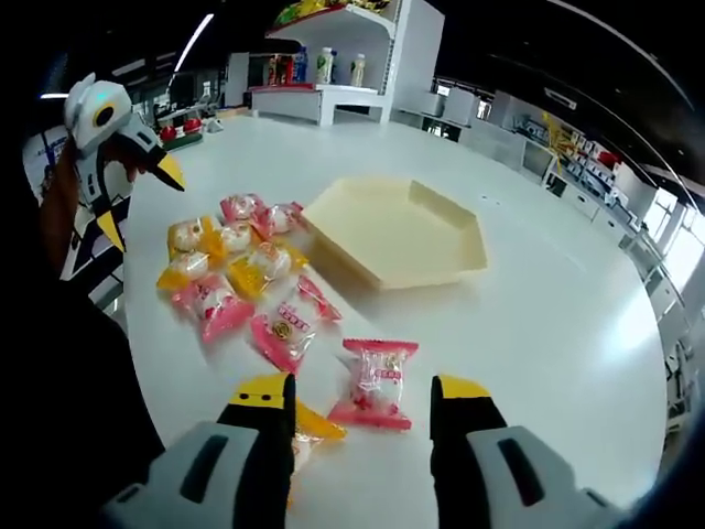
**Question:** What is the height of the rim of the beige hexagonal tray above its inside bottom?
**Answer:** 3 cm

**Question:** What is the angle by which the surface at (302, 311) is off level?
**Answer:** 14°

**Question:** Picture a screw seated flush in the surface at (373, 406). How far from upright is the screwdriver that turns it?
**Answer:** 28°

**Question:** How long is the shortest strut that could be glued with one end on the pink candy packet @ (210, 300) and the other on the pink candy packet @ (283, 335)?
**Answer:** 1 cm

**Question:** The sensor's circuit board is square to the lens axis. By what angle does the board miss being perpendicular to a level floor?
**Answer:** 44°

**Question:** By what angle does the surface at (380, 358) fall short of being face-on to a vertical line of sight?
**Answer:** 10°

